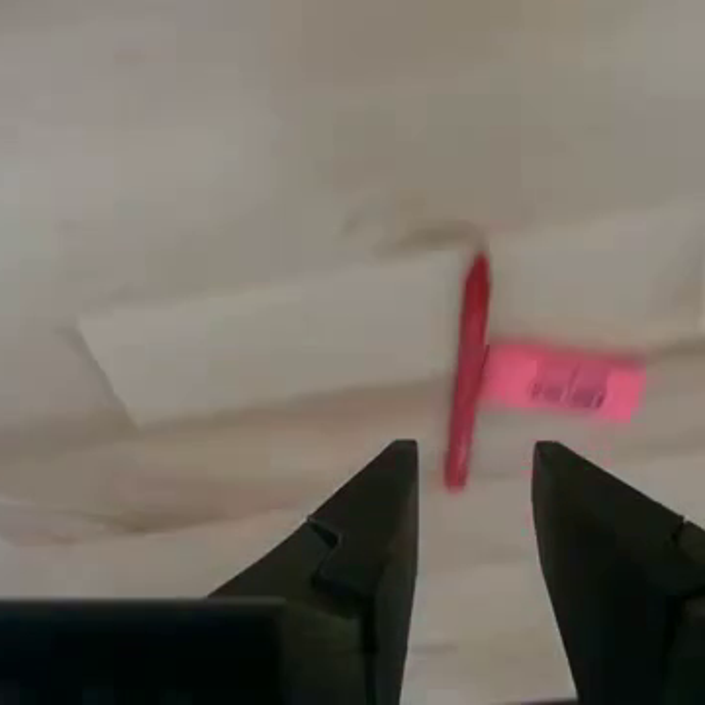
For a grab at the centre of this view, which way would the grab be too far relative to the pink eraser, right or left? Left.
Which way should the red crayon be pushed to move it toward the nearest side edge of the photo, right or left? Right.
